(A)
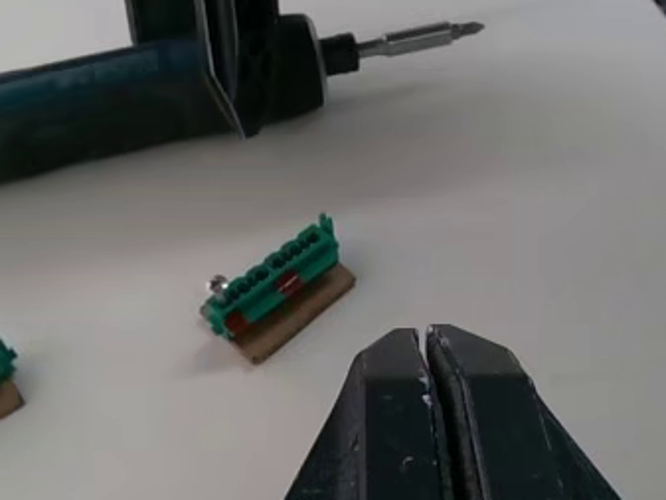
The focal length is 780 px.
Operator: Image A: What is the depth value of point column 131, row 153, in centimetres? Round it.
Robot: 31
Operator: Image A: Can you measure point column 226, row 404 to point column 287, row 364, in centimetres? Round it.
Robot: 2
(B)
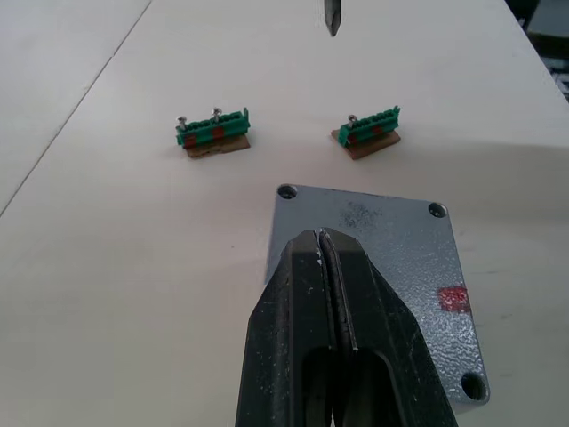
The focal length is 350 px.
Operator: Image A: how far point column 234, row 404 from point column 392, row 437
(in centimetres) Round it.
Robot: 17
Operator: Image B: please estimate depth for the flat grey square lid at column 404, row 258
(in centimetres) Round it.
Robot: 13
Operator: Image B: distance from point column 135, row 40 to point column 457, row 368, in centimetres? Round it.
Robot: 37
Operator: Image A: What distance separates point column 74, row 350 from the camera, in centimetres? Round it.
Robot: 25
